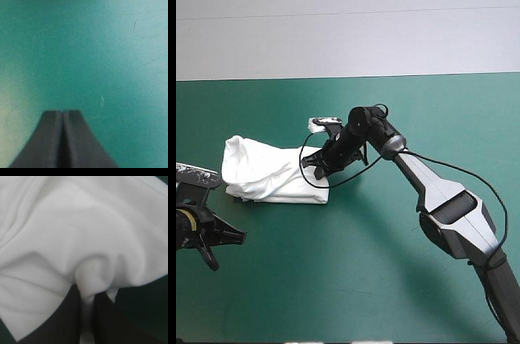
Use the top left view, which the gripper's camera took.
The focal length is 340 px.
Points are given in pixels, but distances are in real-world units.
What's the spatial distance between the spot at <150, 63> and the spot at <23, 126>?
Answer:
12 cm.
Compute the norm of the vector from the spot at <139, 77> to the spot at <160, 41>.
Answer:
3 cm.
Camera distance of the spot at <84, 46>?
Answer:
29 cm.
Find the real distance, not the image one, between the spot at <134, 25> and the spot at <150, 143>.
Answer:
10 cm.
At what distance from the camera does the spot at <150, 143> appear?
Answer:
28 cm.
